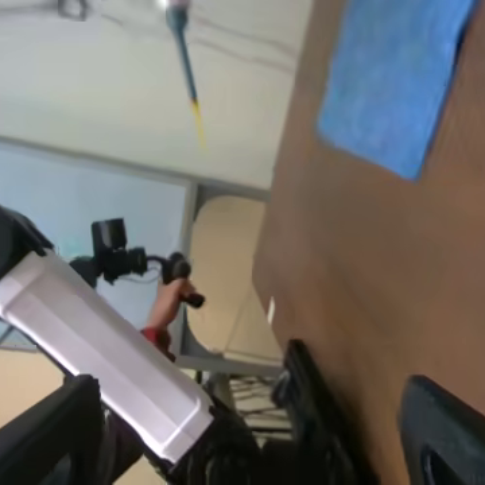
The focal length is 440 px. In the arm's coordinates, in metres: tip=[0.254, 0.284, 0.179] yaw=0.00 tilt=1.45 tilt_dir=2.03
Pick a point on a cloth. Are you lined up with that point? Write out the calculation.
Cloth: pixel (400, 81)
Spot straight below the gripper: right of the picture
Error right in the picture ≈ -0.129 m
Error up in the picture ≈ 0.364 m
Picture right, in the arm's axes = (cos(yaw), sin(yaw)) = (cos(0.00), sin(0.00)) = (1.000, 0.000)
Picture up, in the arm's axes = (-sin(yaw), cos(yaw)) = (0.000, 1.000)
Move = error right × picture right + error up × picture up = -0.129 × (1.000, 0.000) + 0.364 × (0.000, 1.000) = (-0.129, 0.364) m
New position = tip + move = (0.254, 0.284) + (-0.129, 0.364) = (0.125, 0.648) m
Length of the move = √((-0.129)² + 0.364²) = 0.386 m
Lined up (within 0.02 m)? 0.386 ≥ 0.02, so no
